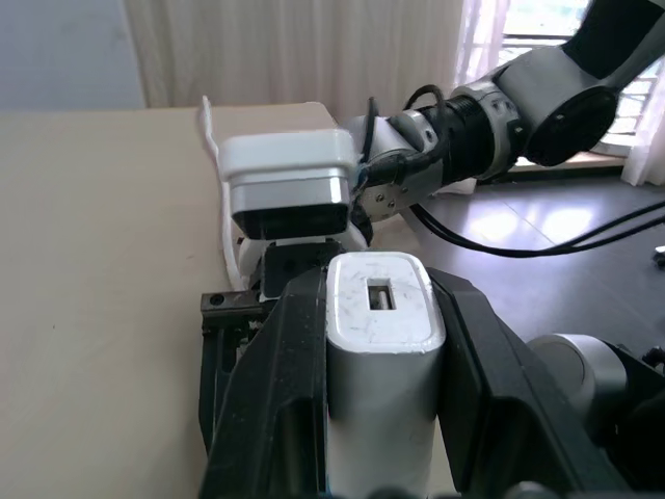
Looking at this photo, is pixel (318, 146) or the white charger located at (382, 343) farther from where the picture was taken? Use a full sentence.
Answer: Seen from the camera, of pixel (318, 146) and the white charger located at (382, 343) the further one is pixel (318, 146).
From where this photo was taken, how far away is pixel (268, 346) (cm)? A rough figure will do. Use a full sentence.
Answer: In camera coordinates, pixel (268, 346) has a depth of 7 centimetres.
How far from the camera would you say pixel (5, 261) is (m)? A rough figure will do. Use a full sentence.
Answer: Pixel (5, 261) is at a depth of 0.29 metres.
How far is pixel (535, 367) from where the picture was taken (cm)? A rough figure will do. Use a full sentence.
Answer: Measured from the camera, pixel (535, 367) is 6 centimetres away.
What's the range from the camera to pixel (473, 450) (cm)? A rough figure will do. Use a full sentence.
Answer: The estimated depth of pixel (473, 450) from the camera is 7 centimetres.
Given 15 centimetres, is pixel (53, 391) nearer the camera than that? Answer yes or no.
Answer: No.
